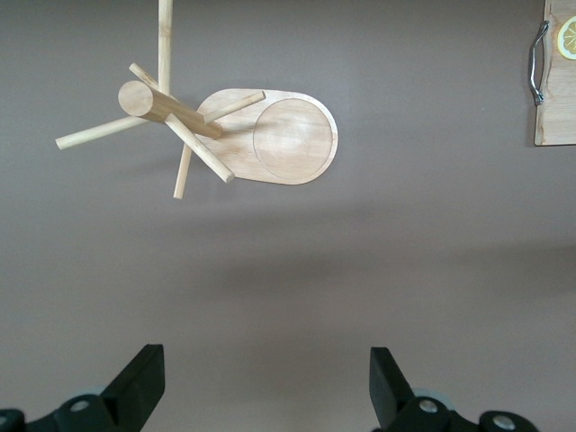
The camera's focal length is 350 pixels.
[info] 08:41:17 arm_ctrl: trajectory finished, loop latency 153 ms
Input: Say whether the rack seen at [292, 135] is located less than 0.79 m from the camera that shot this. Write 1 for yes and 0 for no.
Output: 1
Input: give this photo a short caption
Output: wooden peg stand on a grey surface
Input: Estimate how far from the lens point [310, 291] is.
Output: 0.573 m
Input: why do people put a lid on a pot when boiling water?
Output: the lid traps heat so the water boils faster.
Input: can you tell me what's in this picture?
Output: a wooden stand with several pegs sits on a plain grey surface, with part of a wooden board with a metal handle at the right edge and two black gripper fingers at the bottom.
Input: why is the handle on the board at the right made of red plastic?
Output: it isn't red plastic, the handle looks like shiny silver metal.
Input: Please compute the straight-line distance between the rack seen at [292, 135] and point [247, 211].
Output: 0.135 m
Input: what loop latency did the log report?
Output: 153 ms
